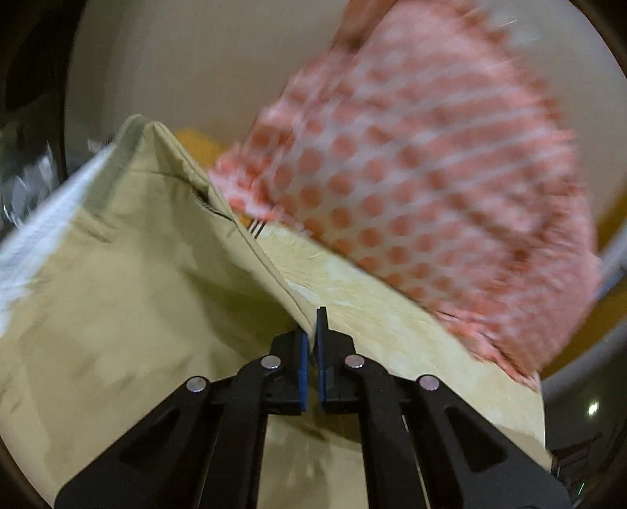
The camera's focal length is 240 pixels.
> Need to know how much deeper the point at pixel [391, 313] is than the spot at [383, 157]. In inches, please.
2.0
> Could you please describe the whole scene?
A black two-jawed gripper is pinching a raised fold of beige or khaki fabric that lies over a pale yellow surface. Behind it is a pink item with coral-coloured dots and frilly edges, slightly blurred. The background includes a plain light-coloured area, and the corners of the view are dark.
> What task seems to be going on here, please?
Picking up or folding fabric
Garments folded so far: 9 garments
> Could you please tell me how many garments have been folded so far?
So far, 9 garments have been folded.
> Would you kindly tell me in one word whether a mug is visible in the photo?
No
